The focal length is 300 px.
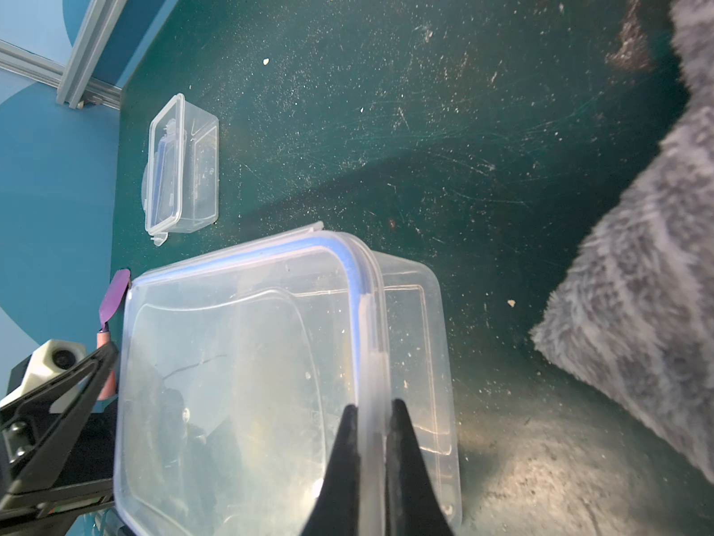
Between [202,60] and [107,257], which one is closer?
[202,60]

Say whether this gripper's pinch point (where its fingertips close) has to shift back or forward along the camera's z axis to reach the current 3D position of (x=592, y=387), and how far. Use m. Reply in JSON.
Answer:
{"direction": "forward", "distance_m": 0.032}

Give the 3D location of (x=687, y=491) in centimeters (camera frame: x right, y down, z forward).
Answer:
(12.0, 7.6, 11.1)

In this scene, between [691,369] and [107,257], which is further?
[107,257]

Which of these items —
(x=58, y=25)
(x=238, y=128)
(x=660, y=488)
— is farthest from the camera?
(x=58, y=25)

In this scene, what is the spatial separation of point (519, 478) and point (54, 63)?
36.66 inches

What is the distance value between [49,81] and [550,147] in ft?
2.886

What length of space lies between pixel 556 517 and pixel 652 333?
9.6cm

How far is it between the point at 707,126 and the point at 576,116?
0.223ft

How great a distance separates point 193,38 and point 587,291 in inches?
21.13

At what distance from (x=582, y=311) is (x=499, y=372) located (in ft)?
0.211

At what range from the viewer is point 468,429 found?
160mm

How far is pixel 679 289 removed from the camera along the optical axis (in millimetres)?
81

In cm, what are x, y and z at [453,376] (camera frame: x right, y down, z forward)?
(5.3, 5.5, 16.6)

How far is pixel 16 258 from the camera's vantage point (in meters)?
0.540

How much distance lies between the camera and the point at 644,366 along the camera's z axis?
9.3 centimetres

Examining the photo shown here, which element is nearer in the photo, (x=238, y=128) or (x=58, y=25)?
(x=238, y=128)

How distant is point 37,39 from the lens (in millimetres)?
547

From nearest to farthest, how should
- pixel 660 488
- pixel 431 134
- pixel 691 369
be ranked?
1. pixel 691 369
2. pixel 660 488
3. pixel 431 134

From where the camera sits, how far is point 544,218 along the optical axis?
0.141 m

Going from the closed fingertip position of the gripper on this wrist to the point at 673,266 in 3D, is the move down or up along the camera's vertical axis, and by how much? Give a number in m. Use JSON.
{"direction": "up", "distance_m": 0.047}

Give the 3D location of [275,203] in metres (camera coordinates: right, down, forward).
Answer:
(-0.074, -0.056, 0.273)

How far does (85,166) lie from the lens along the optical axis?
0.617 metres

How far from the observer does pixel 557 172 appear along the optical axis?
13.8 centimetres

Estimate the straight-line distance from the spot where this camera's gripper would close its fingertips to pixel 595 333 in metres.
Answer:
0.076

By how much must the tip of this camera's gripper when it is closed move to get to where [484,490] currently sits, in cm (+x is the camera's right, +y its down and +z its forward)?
(5.7, 5.7, 5.7)

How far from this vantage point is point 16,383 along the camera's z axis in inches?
8.22
